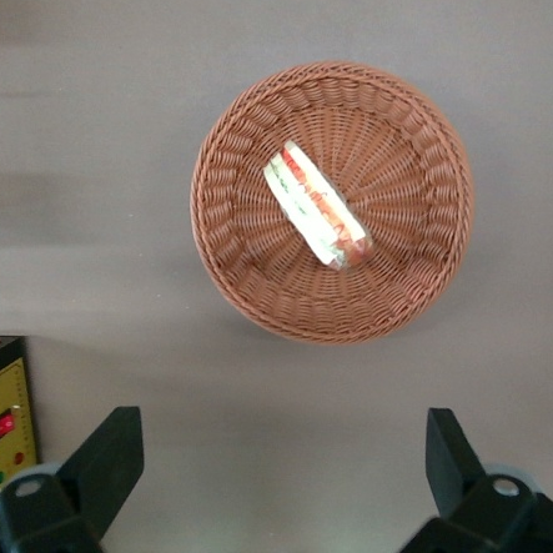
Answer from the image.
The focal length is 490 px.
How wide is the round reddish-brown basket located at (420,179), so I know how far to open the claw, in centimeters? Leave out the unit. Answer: 29.2
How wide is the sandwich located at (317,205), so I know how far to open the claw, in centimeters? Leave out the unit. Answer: 5.2
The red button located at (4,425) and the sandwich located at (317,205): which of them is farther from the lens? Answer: red button
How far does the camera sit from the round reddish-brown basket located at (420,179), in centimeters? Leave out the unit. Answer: 53.6
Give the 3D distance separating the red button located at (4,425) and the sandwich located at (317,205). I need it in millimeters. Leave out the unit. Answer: 442
